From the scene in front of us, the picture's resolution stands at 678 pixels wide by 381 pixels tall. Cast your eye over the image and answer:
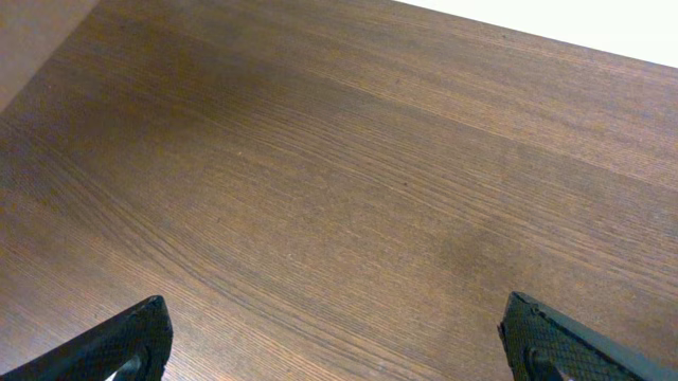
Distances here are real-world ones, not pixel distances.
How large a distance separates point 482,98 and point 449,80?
4.3 centimetres

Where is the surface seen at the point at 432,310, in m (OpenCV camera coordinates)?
(0.084, 0.108, 0.310)

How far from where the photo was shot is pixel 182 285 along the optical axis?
0.345 meters

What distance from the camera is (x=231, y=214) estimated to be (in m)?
0.369

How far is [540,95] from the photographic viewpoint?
1.240 ft

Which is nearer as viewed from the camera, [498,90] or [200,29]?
[498,90]

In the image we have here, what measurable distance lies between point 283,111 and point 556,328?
377mm

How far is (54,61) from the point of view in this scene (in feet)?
1.606

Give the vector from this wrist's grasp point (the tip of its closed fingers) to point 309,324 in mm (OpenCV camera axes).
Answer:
(-27, 90, 223)

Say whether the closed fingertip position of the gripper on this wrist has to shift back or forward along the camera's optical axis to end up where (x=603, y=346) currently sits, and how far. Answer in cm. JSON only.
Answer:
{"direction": "back", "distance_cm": 3.1}

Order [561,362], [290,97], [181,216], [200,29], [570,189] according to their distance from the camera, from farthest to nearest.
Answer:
[200,29]
[290,97]
[181,216]
[570,189]
[561,362]

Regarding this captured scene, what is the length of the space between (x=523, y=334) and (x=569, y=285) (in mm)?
275

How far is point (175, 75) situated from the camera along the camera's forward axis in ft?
1.484

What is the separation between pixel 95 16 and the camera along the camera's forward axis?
517 millimetres

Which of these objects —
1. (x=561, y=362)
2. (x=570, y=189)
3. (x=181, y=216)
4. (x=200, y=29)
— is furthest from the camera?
(x=200, y=29)

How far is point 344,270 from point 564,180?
0.235 metres

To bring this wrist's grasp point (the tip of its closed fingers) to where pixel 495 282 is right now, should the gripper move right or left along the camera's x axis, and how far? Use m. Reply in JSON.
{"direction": "right", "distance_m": 0.143}

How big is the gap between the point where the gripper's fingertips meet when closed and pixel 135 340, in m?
0.049

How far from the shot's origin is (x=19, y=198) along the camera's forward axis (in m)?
0.409

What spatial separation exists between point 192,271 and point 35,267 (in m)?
0.184

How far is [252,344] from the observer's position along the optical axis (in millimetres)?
317

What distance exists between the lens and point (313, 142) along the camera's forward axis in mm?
389

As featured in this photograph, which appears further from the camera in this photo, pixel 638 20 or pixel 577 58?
pixel 577 58

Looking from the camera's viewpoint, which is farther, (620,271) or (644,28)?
(644,28)

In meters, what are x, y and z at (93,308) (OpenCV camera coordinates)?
(-0.252, 0.120, 0.348)

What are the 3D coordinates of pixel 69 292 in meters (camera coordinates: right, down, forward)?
(-0.284, 0.107, 0.357)

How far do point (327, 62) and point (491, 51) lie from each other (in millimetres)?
197
